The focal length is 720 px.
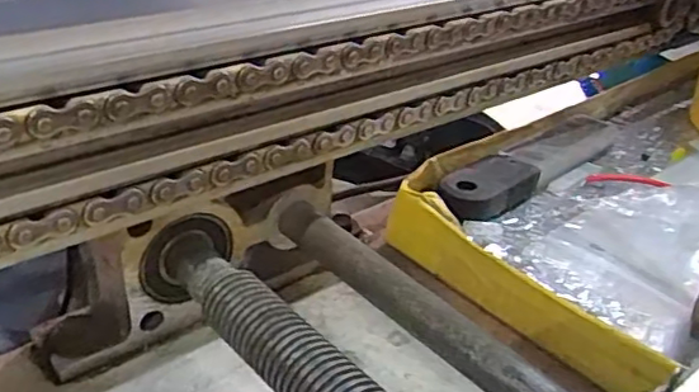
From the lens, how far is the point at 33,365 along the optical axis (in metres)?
0.244

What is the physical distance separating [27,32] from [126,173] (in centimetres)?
4.3

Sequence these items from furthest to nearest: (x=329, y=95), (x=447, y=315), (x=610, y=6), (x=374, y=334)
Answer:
(x=610, y=6) > (x=374, y=334) > (x=329, y=95) > (x=447, y=315)

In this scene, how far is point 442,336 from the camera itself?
0.708 ft

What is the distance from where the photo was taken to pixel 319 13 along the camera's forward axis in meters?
0.233

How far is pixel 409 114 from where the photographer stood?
268 mm

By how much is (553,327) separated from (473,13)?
12.1 centimetres

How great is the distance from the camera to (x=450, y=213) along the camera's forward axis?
0.275 meters

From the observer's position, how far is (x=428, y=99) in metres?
0.274

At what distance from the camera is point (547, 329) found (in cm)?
23.9

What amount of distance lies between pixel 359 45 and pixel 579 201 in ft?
0.469

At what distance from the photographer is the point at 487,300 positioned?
0.845 ft

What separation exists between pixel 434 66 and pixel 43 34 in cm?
13.5

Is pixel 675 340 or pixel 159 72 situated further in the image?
pixel 675 340

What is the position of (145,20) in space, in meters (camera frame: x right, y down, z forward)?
(-0.056, -0.048, 0.203)

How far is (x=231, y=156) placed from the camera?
0.224 meters

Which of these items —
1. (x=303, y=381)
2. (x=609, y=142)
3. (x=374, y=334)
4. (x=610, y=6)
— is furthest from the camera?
(x=609, y=142)

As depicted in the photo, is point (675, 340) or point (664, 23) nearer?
point (675, 340)

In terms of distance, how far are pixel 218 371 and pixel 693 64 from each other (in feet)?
1.284

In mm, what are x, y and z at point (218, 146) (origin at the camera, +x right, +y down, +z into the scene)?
(-39, -15, 219)

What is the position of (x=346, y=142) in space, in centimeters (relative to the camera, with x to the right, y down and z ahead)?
(-0.1, -1.8, 25.1)

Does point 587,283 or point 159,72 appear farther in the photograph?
point 587,283

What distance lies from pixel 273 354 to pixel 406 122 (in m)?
0.106
